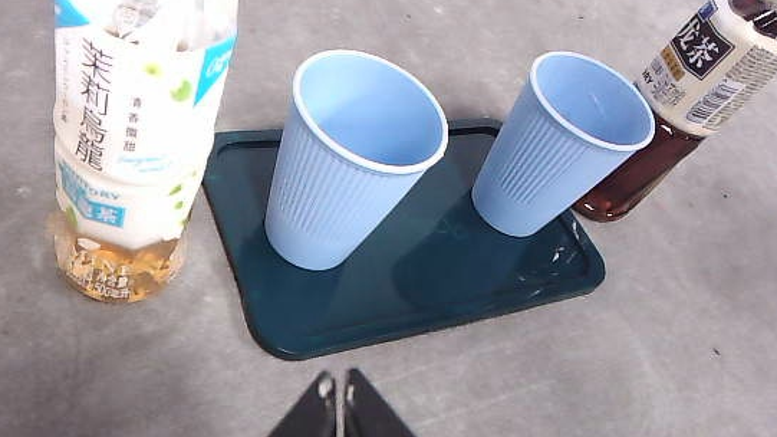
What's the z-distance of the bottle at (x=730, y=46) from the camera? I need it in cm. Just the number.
39.0

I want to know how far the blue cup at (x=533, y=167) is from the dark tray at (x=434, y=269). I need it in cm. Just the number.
9.0

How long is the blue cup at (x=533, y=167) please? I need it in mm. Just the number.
122

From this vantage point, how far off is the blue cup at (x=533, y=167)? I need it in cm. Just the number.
41.3

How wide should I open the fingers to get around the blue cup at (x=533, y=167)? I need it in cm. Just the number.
7.0

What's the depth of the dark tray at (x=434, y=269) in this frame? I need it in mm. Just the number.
423

